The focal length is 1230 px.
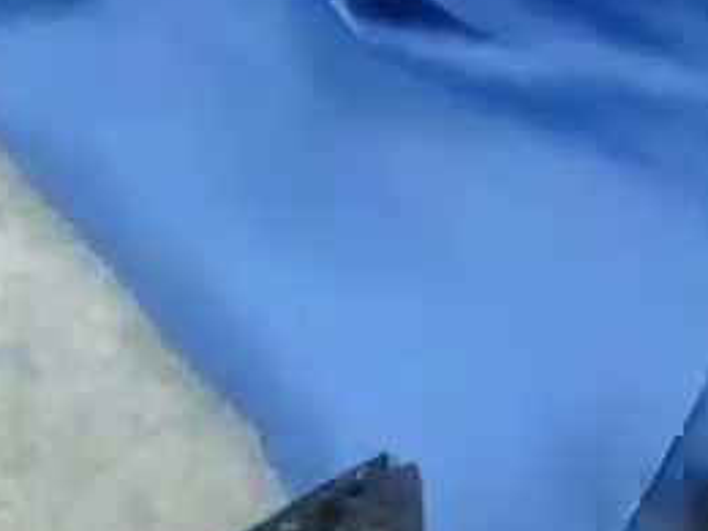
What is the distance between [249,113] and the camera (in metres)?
0.18

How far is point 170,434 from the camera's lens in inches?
8.02

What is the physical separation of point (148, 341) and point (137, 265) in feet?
0.05

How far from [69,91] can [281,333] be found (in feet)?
0.15

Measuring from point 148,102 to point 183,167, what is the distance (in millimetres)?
10

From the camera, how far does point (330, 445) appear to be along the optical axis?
0.594 feet

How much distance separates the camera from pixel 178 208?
0.18 metres

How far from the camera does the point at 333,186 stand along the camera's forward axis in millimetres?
179

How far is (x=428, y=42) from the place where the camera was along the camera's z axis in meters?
0.17

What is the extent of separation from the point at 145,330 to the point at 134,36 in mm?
47

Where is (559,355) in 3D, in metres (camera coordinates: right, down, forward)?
(0.030, 0.013, 0.180)

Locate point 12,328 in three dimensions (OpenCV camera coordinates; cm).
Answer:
(-5.2, 1.0, 19.7)

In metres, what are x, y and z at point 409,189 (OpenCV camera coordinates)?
(0.008, -0.011, 0.180)

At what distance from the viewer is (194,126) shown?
17.8 centimetres

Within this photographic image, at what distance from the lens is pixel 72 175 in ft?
0.60

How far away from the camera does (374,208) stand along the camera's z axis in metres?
0.18
